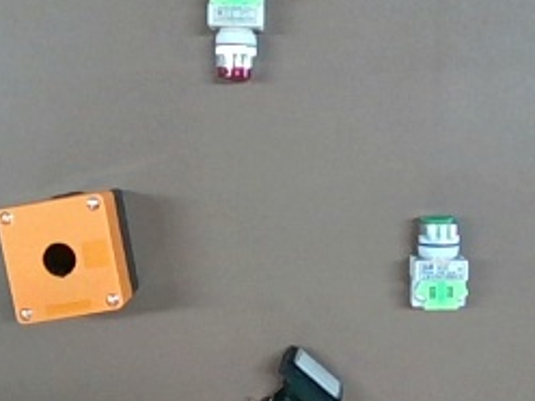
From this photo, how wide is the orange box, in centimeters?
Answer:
7.7
